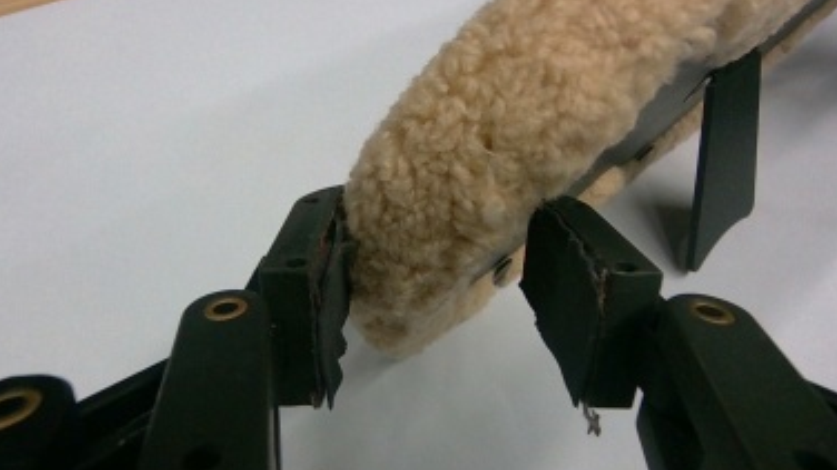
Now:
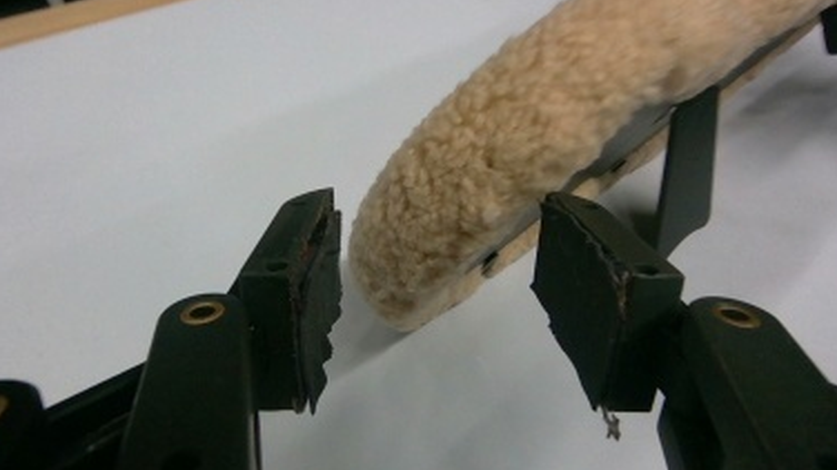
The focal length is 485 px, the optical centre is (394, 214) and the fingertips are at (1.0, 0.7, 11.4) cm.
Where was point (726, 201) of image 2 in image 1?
[769, 193]
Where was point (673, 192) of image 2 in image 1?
[711, 181]
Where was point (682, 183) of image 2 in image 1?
[722, 169]
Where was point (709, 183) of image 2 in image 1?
[752, 169]
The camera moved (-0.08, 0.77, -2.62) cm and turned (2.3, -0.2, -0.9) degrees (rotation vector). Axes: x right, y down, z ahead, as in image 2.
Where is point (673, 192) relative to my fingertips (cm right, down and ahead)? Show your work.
In image 1: (711, 181)
Lens distortion: small
With the camera's turn undone = (711, 181) rotated by (-2.3, 0.2, 0.9) degrees = (713, 205)
Disparity in x = 713 - 673 = 40 px
Pixels from centre = 713 - 394 = 319 px
Depth = (focal length * move right - pixels from centre * move ahead) / disparity = (485 * (-0.08) - 319 * (-2.62)) / 40 = (-38.8 - (-835.78)) / 40 = 796.98 / 40 = 19.9 cm
Right of the camera: about 11.6 cm
Down from the camera: about -0.9 cm
From the fingertips = (right, down, depth) - fingertips = (11.6, -0.9, 19.9) - (1.0, 0.7, 11.4) = (10.6, -1.6, 8.5) cm
Would closing now pinch that exact spot? no
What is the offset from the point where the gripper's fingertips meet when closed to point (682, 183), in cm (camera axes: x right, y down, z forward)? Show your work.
In image 1: (722, 169)
Lens distortion: small
With the camera's turn undone = (722, 169) rotated by (-2.3, 0.2, 0.9) degrees = (724, 194)
Disparity in x = 724 - 682 = 42 px
Pixels from centre = 724 - 394 = 330 px
Depth = (focal length * move right - pixels from centre * move ahead) / disparity = (485 * (-0.08) - 330 * (-2.62)) / 42 = (-38.8 - (-864.6)) / 42 = 825.8 / 42 = 19.7 cm
Right of the camera = (x - centre x) * depth / focal length = (682 - 394) * 19.7 / 485 = 11.7 cm
Down from the camera = (y - centre y) * depth / focal length = (183 - 214) * 19.7 / 485 = -1.3 cm
From the fingertips = (right, down, depth) - fingertips = (11.7, -1.3, 19.7) - (1.0, 0.7, 11.4) = (10.7, -2.0, 8.3) cm
Would closing now pinch that exact spot? no
